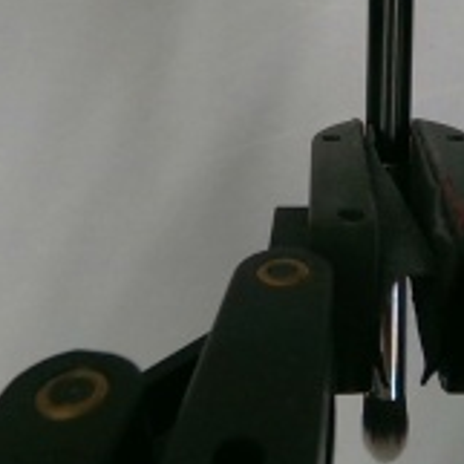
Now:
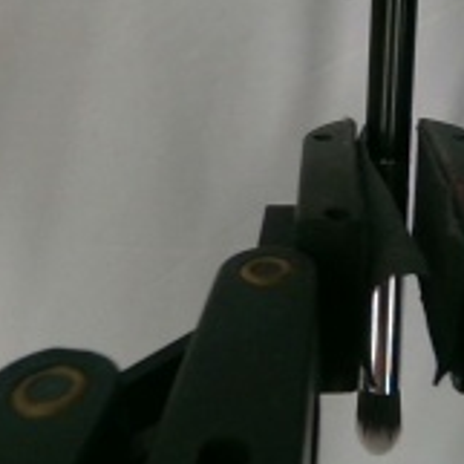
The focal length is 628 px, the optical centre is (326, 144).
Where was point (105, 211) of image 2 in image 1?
out of view
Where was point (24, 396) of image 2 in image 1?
on the gripper
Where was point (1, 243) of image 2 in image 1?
out of view
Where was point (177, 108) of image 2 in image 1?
out of view
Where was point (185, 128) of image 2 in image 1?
out of view
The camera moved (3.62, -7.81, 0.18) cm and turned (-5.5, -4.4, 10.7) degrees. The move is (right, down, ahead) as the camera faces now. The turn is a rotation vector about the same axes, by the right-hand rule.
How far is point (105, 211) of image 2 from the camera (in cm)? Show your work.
In image 1: out of view, so can't triangulate
Depth by eye ≈ 15.8 cm
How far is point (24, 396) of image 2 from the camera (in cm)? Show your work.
In image 1: it moves with the camera, so can't triangulate
Depth by eye ≈ 5.6 cm
